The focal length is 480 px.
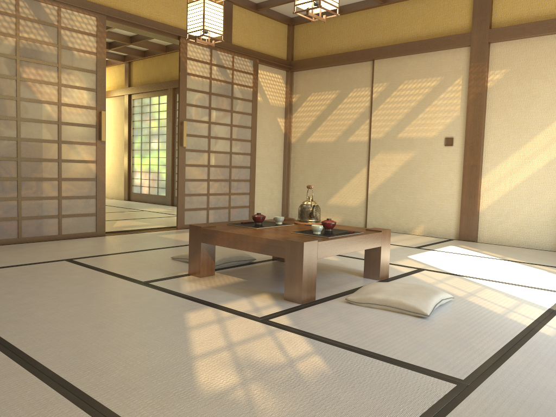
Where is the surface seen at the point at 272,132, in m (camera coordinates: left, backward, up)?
(0.08, -7.07, 1.11)

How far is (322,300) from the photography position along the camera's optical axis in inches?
109

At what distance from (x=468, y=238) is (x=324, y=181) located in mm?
2194

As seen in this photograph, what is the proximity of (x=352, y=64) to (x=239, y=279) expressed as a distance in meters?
4.33

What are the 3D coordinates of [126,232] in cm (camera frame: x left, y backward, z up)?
(171, -545, -27)

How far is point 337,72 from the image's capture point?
6.72 meters

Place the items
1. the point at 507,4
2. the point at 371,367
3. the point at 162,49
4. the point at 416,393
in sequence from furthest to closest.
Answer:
the point at 162,49 > the point at 507,4 > the point at 371,367 > the point at 416,393

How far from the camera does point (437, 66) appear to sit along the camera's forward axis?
18.9 ft

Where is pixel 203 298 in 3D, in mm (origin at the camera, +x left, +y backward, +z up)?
(421, -2733, -513)

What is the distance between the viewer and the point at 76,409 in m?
1.46

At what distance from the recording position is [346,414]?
4.86ft

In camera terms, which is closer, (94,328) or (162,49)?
(94,328)

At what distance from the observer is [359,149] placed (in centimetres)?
655

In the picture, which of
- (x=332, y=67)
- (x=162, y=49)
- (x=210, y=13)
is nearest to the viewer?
(x=210, y=13)

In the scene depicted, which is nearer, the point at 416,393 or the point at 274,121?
the point at 416,393

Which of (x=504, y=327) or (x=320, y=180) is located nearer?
(x=504, y=327)

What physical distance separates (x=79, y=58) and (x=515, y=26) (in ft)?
14.8

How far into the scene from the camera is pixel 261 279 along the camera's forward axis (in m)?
3.25

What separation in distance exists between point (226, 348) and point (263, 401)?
1.57 ft

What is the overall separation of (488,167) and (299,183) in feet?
9.03

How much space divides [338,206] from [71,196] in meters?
3.54

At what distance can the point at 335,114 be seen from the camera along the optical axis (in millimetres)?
6779

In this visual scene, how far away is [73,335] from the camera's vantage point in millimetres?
2080
